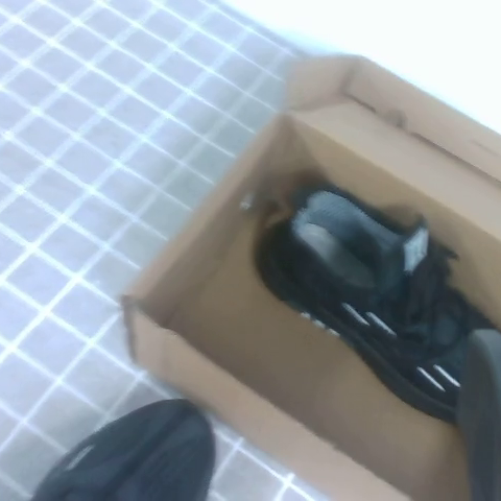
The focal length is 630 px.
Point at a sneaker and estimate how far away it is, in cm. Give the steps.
Location: (363, 276)
Edge pixels: (344, 341), (429, 238)
Apparent size = sqrt((429 - 344)^2 + (341 - 238)^2) = 134 px
Actual size ≈ 11.4 cm
Depth = focal length * actual size / apparent size = 630 * 11.4 / 134 = 53.6 cm
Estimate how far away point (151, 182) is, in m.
0.614
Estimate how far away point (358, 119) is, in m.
0.607
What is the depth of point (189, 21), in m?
0.725
